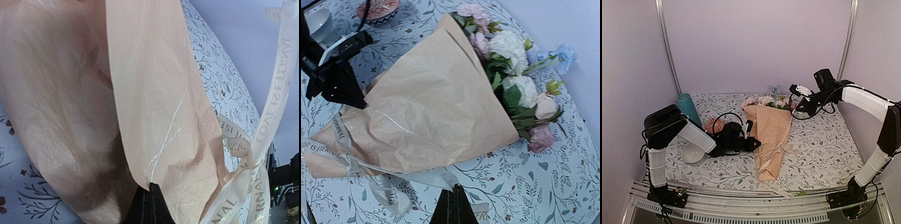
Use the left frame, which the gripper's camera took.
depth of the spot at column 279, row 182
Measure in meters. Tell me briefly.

The spot at column 279, row 182 is at a depth of 0.321 meters.

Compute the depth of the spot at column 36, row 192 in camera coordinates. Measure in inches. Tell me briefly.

The z-distance from the camera to the spot at column 36, row 192 is 2.9 inches.

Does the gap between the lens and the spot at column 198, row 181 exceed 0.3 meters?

no

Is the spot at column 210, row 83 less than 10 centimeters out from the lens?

no

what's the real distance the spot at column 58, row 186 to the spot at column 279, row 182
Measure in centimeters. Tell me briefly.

Straight-line distance, the spot at column 58, row 186 to the spot at column 279, row 182: 52.5 centimeters.

